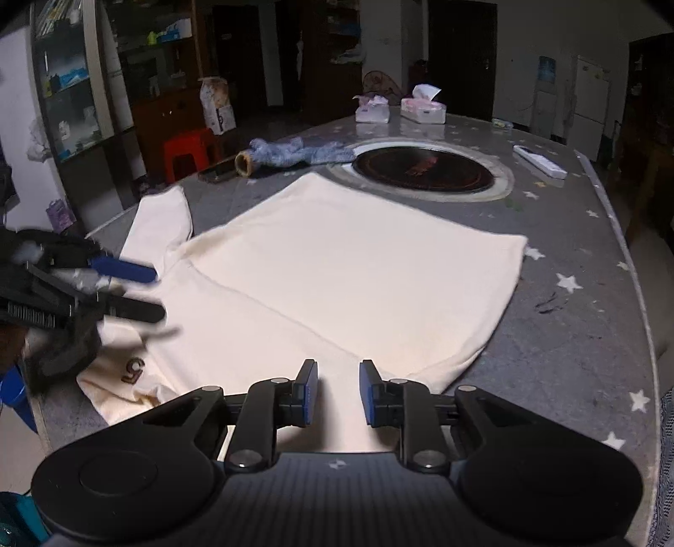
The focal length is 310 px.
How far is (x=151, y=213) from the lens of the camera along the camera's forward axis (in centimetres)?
36.8

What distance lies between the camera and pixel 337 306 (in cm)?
22.3

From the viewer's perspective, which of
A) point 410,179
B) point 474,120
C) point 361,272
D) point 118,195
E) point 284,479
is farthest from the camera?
point 118,195

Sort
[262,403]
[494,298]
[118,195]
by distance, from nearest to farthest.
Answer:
[262,403], [494,298], [118,195]

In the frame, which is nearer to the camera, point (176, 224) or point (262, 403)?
point (262, 403)

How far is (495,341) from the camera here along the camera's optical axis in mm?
198

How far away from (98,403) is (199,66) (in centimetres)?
254.6

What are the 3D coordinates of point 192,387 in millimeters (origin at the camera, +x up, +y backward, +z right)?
(-57, -164, -85)

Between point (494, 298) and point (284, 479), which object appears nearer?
point (284, 479)

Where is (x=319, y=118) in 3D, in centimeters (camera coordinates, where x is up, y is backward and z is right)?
(218.4, -353.4, -22.5)

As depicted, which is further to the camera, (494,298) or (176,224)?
(176,224)

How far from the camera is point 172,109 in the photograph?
5.523ft

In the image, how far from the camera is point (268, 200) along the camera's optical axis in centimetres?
35.0

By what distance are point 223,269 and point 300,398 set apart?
0.191 m

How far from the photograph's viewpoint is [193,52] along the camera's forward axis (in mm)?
1661

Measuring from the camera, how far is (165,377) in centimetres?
17.2

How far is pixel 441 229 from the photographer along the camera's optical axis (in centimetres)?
29.3

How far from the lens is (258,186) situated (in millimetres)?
417

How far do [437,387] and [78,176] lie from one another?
196.7 cm

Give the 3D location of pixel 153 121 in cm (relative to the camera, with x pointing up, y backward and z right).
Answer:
(113.4, -159.9, -123.0)

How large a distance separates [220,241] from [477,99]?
483.0 cm

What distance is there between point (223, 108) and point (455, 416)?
2400mm

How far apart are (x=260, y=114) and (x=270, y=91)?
43.6 cm
